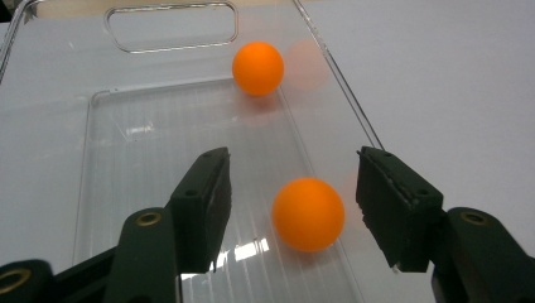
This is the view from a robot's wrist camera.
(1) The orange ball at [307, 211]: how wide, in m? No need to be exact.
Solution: I'd say 0.04 meters.
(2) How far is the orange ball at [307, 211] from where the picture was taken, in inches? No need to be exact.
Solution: Close to 6 inches.
